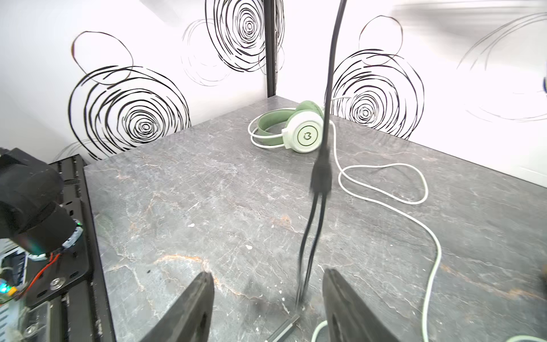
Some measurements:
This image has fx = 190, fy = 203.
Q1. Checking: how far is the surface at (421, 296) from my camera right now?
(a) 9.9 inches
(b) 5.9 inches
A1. a

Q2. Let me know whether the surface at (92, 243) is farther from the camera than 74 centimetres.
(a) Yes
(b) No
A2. b

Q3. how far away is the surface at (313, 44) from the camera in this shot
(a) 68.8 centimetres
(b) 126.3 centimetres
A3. a

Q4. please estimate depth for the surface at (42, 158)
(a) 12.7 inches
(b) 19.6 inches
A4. b

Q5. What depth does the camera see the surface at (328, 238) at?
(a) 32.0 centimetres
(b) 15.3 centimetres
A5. a

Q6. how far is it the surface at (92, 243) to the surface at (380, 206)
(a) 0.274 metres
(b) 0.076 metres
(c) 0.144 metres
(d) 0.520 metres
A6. d

